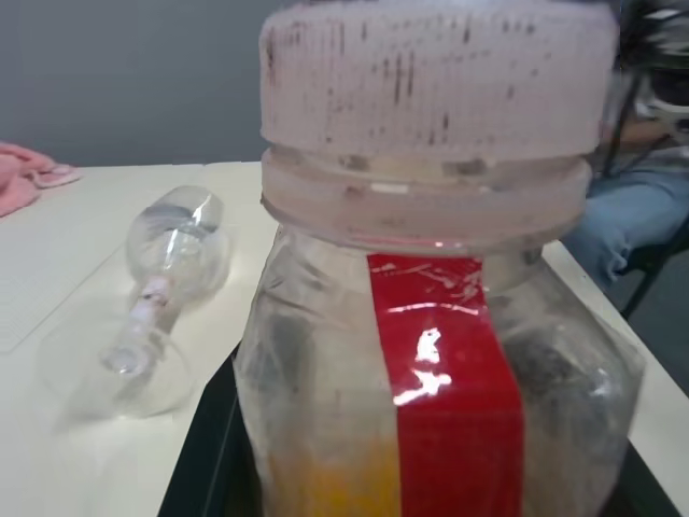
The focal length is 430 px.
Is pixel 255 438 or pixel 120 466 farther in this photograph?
pixel 120 466

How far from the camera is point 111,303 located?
1.035 feet

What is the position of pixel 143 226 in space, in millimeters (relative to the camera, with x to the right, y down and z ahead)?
(-150, -27, 308)

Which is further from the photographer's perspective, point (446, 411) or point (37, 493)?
point (37, 493)

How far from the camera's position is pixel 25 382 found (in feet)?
0.801

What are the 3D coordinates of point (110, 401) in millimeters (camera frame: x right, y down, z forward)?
(-131, 76, 230)

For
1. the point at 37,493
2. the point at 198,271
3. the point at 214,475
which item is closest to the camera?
the point at 214,475

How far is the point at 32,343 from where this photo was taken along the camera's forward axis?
0.277 m

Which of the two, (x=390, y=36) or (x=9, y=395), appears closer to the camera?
(x=390, y=36)

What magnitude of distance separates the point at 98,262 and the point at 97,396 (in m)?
0.180

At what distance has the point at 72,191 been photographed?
54.8cm

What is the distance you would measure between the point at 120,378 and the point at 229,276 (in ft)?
0.386

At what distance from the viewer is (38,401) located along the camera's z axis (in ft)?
0.764

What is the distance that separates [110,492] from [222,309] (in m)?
0.134

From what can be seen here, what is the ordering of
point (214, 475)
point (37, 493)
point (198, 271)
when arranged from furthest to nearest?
point (198, 271), point (37, 493), point (214, 475)

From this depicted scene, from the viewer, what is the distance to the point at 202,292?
1.053 feet

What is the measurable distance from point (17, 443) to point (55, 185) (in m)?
0.467

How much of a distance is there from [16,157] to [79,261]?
0.961 ft

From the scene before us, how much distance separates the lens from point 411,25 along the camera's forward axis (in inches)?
2.36

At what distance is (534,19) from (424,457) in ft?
0.224

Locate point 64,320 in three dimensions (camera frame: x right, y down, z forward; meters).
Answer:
(-0.204, 0.041, 0.299)

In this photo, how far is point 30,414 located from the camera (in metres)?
0.226

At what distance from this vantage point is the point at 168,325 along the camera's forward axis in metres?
0.285
